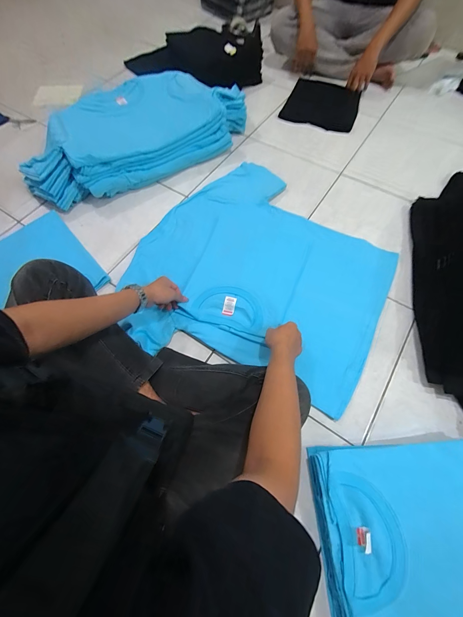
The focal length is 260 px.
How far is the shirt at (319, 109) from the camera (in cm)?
113.3
